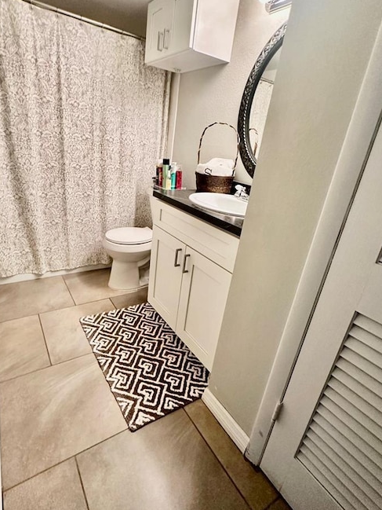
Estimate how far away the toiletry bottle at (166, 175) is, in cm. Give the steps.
Edges: (166, 158), (166, 189)
Real size: about 21.9 cm
Size in pixels = 189 - 158 = 31 px
Focal length: about 250 px
Distance = focal length * real size / size in pixels = 250 * 21.9 / 31 = 176.6 cm
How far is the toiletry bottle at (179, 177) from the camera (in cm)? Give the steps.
Edges: (178, 165), (178, 189)
Real size: about 17.6 cm
Size in pixels = 189 - 165 = 24 px
Distance = focal length * real size / size in pixels = 250 * 17.6 / 24 = 183.3 cm
